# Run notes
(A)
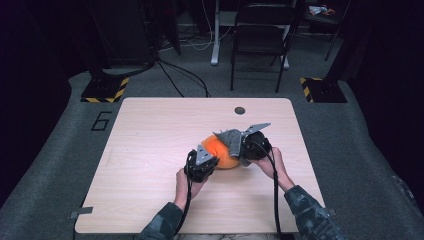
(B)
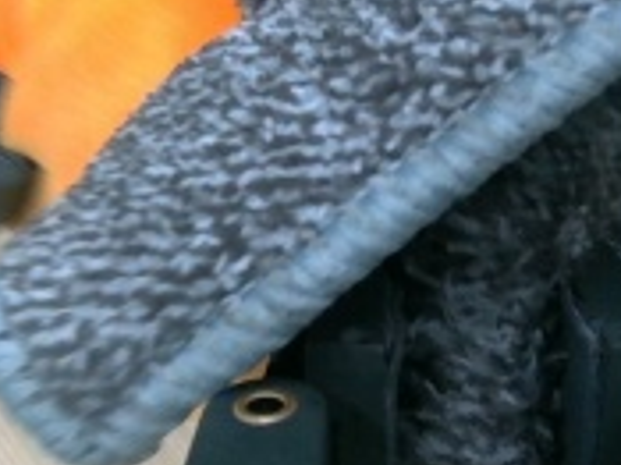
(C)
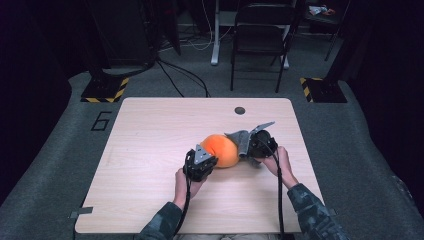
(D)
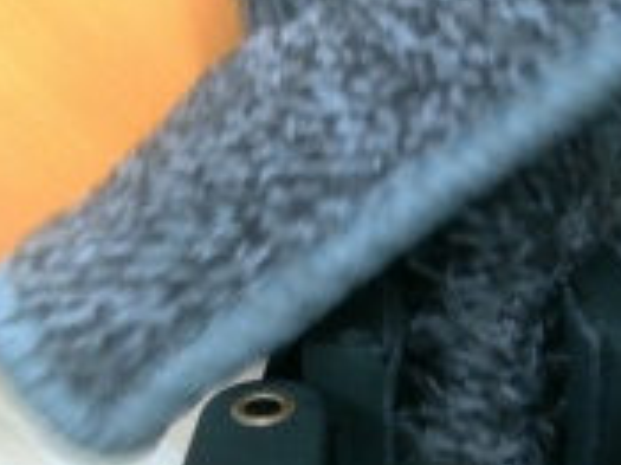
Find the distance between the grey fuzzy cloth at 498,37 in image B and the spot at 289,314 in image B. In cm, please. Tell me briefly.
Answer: Roughly 3 centimeters.
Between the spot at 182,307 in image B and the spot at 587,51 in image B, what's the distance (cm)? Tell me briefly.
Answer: Somewhere around 4 centimeters.
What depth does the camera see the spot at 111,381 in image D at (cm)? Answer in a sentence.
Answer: It's roughly 7 centimeters from the lens.
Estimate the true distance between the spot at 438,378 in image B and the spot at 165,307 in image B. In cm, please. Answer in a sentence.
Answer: I get 3 centimeters.
